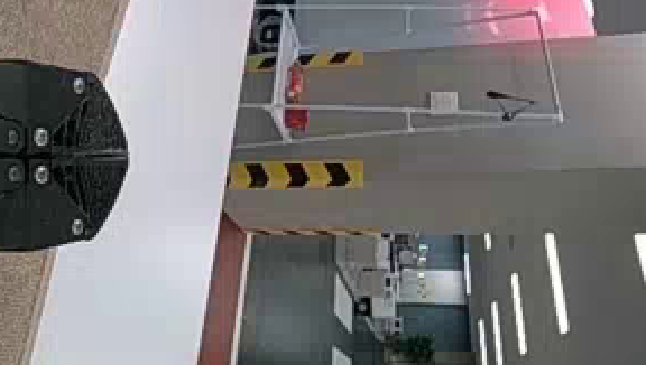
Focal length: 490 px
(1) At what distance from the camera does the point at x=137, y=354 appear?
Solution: 36 centimetres, roughly.
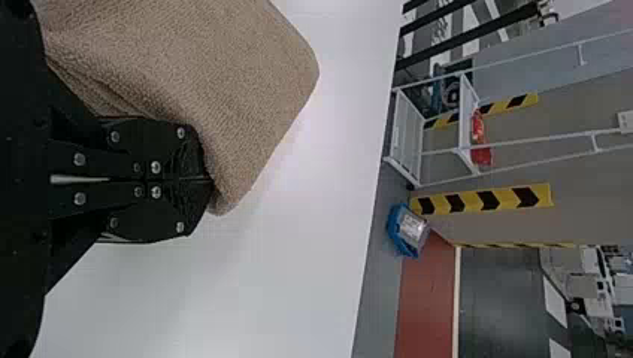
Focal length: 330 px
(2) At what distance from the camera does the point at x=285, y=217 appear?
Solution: 30 centimetres, roughly.
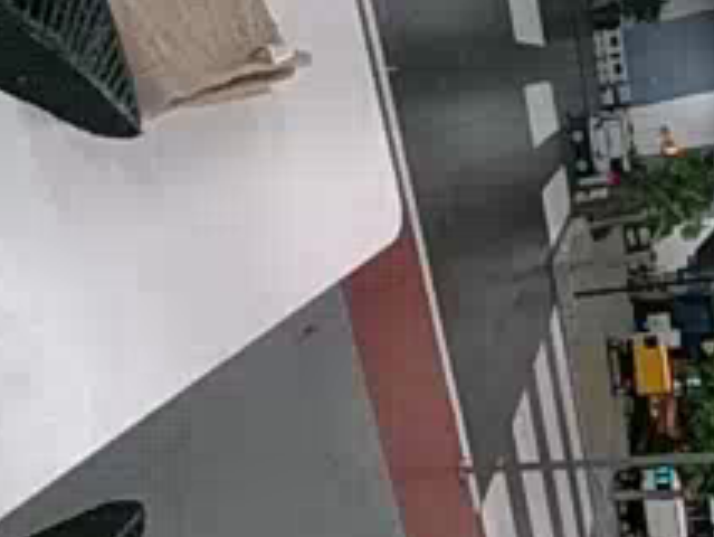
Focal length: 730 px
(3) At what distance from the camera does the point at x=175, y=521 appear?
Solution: 171 centimetres, roughly.
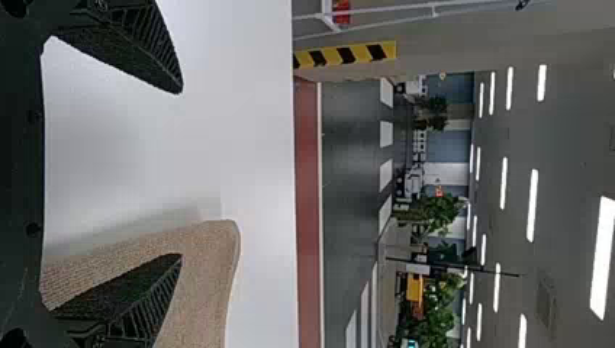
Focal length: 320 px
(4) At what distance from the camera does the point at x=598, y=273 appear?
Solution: 321 centimetres, roughly.
